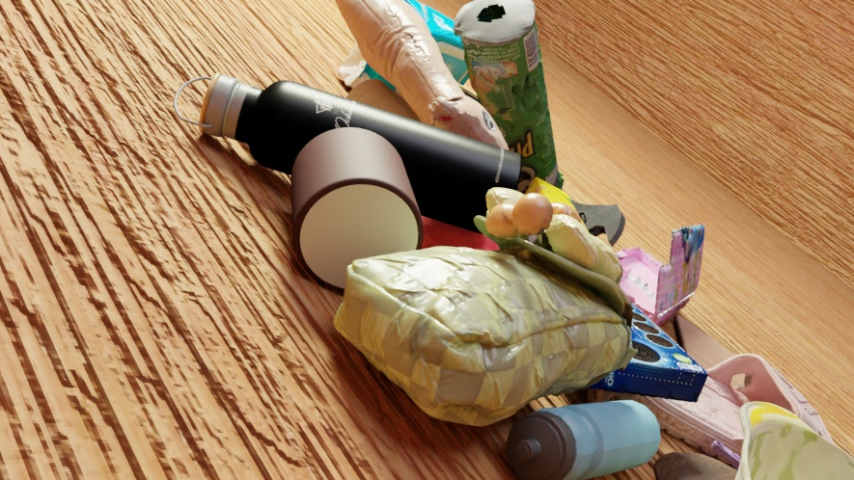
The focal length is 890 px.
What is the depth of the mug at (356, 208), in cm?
53.8
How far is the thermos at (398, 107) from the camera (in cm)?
76.3
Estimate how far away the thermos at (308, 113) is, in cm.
59.8
